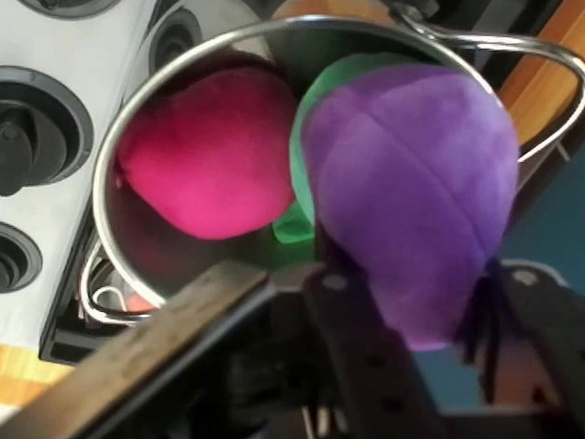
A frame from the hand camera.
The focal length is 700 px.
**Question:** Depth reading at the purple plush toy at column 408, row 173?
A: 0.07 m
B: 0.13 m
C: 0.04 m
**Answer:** B

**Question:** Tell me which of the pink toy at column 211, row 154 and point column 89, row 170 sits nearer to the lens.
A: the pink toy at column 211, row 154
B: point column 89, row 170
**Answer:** A

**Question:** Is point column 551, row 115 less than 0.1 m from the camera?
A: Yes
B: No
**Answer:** B

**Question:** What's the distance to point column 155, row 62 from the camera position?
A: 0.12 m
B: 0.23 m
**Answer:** B

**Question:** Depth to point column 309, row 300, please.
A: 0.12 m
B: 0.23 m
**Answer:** A

